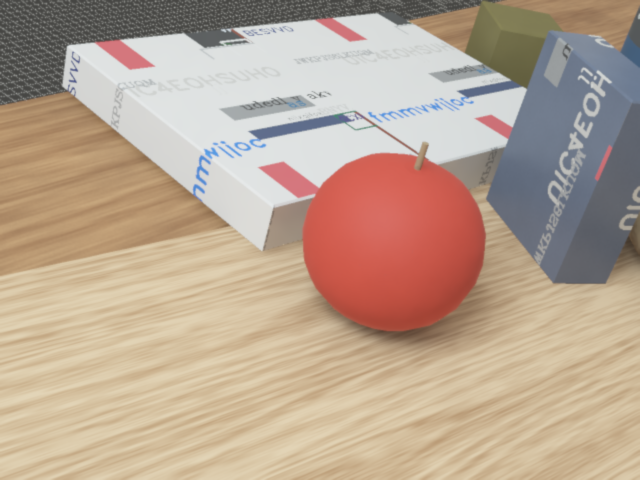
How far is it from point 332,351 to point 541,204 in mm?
136

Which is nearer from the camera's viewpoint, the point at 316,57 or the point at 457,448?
the point at 457,448

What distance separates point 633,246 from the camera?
490mm

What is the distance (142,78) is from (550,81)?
0.179 m

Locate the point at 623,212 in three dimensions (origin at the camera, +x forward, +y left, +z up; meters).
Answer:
(0.430, -0.125, 0.011)

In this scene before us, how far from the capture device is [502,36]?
1.913 ft

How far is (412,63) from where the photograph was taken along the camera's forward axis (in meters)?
0.561

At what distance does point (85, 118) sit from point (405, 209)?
18.6cm

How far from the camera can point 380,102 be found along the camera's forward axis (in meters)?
0.506

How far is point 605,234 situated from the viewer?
1.426 ft

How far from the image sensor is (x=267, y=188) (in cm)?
40.8

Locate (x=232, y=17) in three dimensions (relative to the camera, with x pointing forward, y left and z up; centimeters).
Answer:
(234.1, 19.6, 50.0)

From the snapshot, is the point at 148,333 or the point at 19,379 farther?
the point at 148,333

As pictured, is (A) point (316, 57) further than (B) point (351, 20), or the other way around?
(B) point (351, 20)

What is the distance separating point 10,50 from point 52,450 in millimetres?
1754

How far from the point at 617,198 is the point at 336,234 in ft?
0.448

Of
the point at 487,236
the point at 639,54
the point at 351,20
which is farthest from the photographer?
the point at 351,20

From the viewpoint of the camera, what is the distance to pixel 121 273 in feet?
1.230

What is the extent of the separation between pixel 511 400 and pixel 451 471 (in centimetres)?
4.9

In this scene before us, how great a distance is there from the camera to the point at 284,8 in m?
2.473

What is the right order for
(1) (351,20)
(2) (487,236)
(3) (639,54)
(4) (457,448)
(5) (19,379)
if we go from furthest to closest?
(1) (351,20)
(3) (639,54)
(2) (487,236)
(4) (457,448)
(5) (19,379)

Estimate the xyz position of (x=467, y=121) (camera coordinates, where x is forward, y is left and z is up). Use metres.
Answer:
(0.512, -0.072, 0.058)

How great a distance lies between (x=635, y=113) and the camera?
1.317ft
